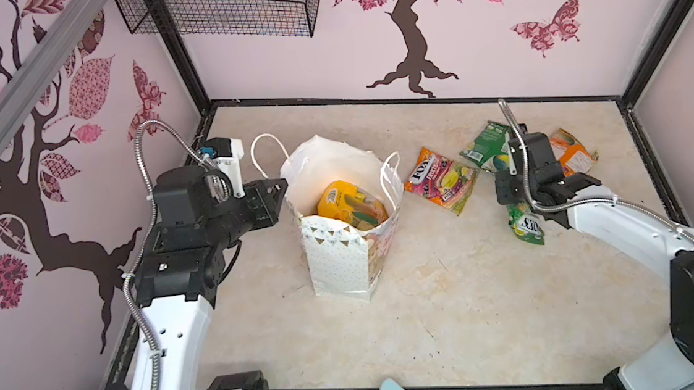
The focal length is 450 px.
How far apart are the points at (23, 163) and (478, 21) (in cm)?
93.5
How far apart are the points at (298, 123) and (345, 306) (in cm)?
50.9
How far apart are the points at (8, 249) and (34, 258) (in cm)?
5.2
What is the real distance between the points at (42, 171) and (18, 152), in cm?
5.6
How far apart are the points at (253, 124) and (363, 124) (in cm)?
28.9
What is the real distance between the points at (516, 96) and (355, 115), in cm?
45.7
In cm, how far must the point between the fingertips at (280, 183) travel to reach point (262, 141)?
8.9
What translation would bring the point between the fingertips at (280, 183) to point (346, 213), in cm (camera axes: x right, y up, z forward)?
9.6, -6.9, 12.0
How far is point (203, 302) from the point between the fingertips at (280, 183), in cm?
27.5
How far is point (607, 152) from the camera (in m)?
1.112
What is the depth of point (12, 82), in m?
0.641
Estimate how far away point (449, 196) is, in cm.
101.4
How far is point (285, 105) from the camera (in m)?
1.248
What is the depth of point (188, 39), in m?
1.115
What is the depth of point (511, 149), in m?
0.744
